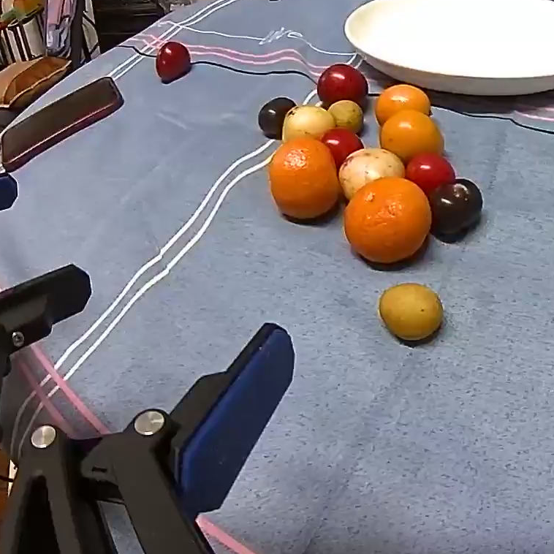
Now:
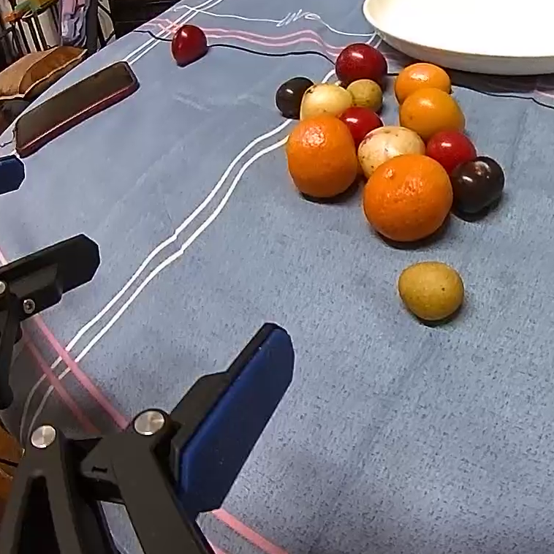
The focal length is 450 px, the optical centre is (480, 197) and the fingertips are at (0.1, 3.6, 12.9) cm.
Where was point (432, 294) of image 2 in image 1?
[412, 315]
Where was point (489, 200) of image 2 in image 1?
[467, 222]
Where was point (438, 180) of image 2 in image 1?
[418, 202]
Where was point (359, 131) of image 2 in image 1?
[340, 153]
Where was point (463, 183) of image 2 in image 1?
[442, 205]
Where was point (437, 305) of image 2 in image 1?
[417, 325]
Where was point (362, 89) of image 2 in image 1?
[343, 110]
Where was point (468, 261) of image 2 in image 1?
[447, 282]
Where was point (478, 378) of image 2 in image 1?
[457, 395]
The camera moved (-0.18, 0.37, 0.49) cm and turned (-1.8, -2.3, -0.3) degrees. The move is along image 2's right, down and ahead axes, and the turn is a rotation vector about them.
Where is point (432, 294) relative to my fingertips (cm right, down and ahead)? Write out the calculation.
Same point in image 1: (412, 315)
Lens distortion: small
With the camera's turn undone = (412, 315) rotated by (1.8, 2.3, 0.3) degrees = (430, 299)
Shift in y = 299 - 294 = 5 px, too small to triangulate
Depth ≈ 18.2 cm
Right of the camera = (x - centre x) * depth / focal length = (432 - 480) * 18.2 / 450 = -1.9 cm
Down from the camera = (y - centre y) * depth / focal length = (294 - 197) * 18.2 / 450 = 3.9 cm
Offset = (right, down, depth) - fingertips = (-1.9, 3.9, 18.2) - (0.1, 3.6, 12.9) = (-2.0, 0.3, 5.3) cm
Between the fingers? no
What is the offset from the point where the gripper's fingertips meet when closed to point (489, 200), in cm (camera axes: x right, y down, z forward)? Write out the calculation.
Same point in image 1: (467, 222)
Lens distortion: small
With the camera's turn undone = (467, 222) rotated by (1.8, 2.3, 0.3) degrees = (485, 208)
Shift in y = 208 - 200 = 8 px, too small to triangulate
Depth ≈ 23.3 cm
Right of the camera = (x - centre x) * depth / focal length = (489 - 480) * 23.3 / 450 = 0.5 cm
Down from the camera = (y - centre y) * depth / focal length = (200 - 197) * 23.3 / 450 = 0.2 cm
Offset = (right, down, depth) - fingertips = (0.5, 0.2, 23.3) - (0.1, 3.6, 12.9) = (0.4, -3.4, 10.4) cm
Between the fingers? no
